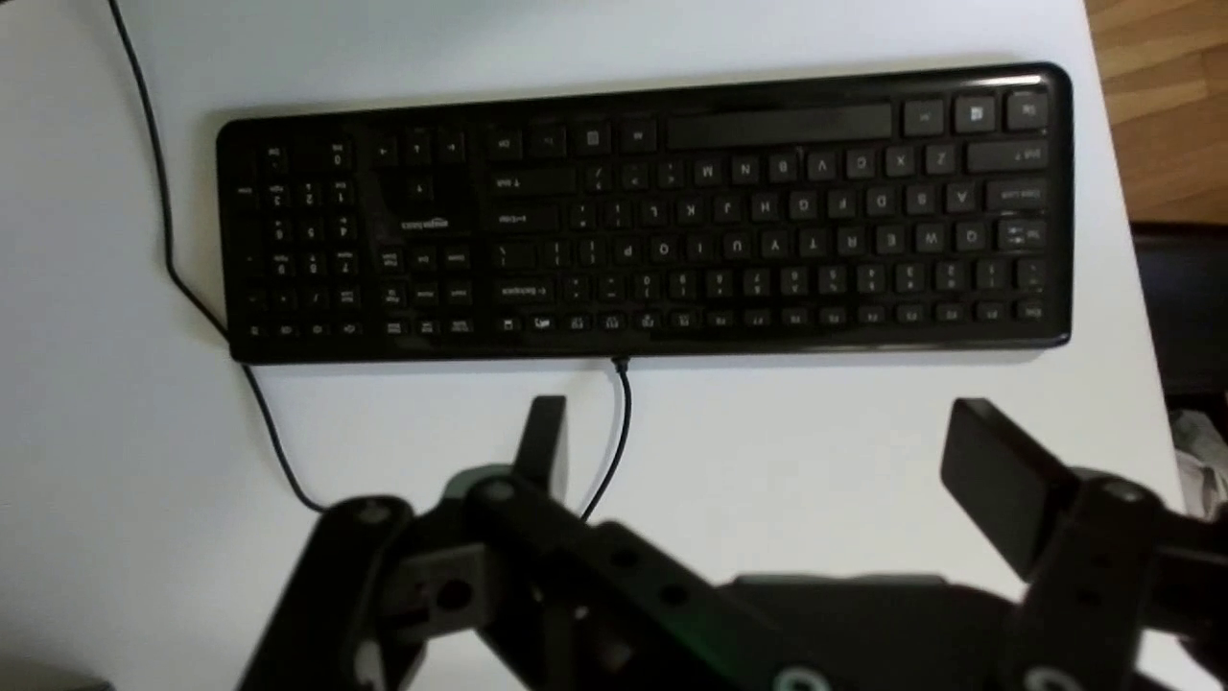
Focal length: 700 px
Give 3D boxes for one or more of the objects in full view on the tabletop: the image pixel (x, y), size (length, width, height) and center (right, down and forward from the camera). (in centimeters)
- black computer keyboard: [932, 208], [44.4, 13.5, 2.0], [0.2, -6.4, 37.6] cm

